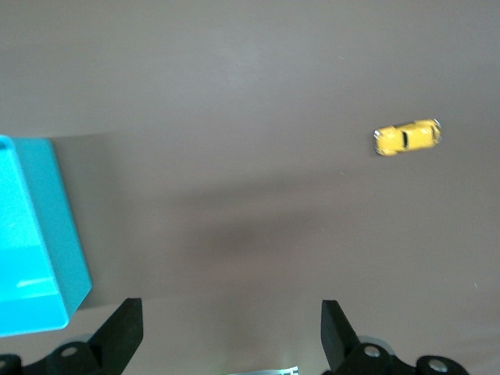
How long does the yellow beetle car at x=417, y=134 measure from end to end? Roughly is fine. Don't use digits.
Eleven centimetres.
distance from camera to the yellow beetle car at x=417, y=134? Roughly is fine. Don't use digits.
Fifty-one centimetres.
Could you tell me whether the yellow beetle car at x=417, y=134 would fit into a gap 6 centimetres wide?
Yes.
